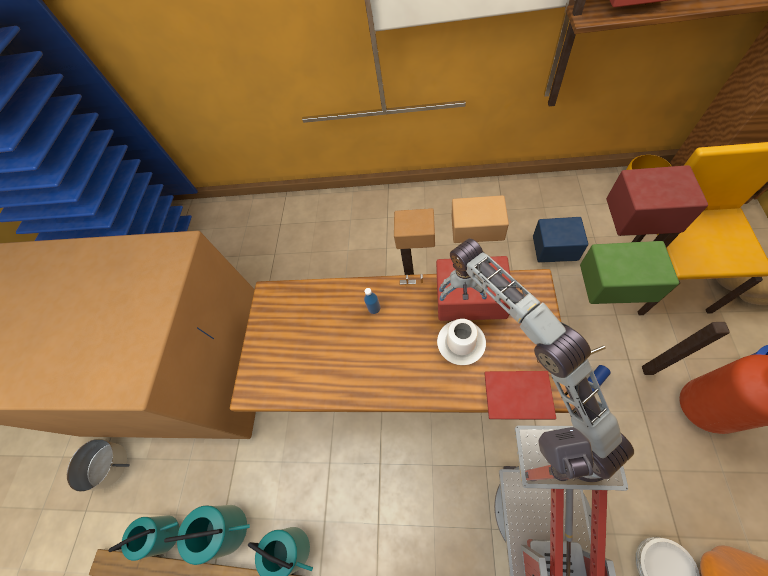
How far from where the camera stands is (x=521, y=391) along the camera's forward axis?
1682mm

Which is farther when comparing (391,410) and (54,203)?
(54,203)

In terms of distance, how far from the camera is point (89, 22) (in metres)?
2.335

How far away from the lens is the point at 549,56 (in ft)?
8.006

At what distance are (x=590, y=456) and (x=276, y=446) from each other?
6.885 feet

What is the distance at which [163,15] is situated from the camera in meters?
2.289

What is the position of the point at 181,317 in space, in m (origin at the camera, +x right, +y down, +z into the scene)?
(-1.003, 0.146, 1.879)

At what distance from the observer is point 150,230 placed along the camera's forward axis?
2.956 m

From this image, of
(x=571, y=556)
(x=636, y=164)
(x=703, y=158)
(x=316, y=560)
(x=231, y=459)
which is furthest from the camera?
(x=636, y=164)

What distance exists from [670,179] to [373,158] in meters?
2.111

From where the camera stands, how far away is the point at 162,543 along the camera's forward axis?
7.136ft

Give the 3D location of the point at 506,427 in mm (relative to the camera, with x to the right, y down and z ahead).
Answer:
(761, 866, 2356)

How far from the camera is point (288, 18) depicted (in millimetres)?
2284

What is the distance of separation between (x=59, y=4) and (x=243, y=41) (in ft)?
3.449

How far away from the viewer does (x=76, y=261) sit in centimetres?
207.0

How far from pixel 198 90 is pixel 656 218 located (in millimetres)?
2999

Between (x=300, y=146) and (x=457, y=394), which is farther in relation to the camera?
(x=300, y=146)

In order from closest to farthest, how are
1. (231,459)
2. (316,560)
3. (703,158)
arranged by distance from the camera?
(703,158)
(316,560)
(231,459)

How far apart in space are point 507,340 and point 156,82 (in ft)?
9.532

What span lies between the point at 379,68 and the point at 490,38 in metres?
0.718

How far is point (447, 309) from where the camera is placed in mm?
1779

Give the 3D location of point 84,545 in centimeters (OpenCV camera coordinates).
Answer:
(-186.8, 160.6, 236.7)
